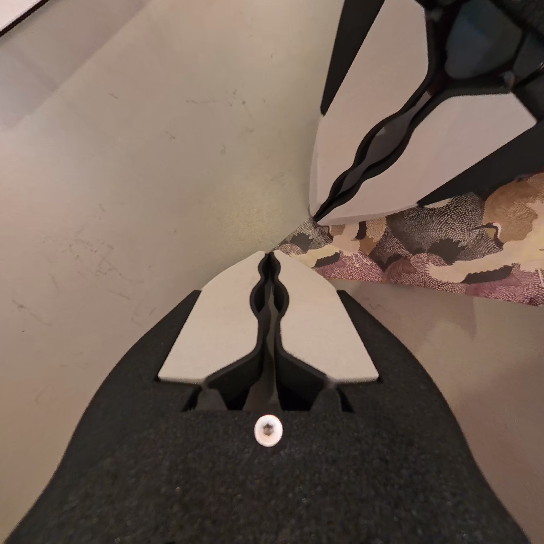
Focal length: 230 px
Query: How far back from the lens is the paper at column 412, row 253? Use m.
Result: 0.126 meters.
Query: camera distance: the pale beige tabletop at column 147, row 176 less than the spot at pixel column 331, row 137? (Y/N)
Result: N.
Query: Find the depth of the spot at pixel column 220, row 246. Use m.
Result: Close to 0.148 meters.
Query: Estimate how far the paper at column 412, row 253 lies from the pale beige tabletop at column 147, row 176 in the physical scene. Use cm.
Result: 17.4 centimeters or so.
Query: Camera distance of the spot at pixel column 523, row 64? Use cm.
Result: Roughly 6.6 centimeters.
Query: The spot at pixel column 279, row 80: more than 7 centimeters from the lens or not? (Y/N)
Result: Y.
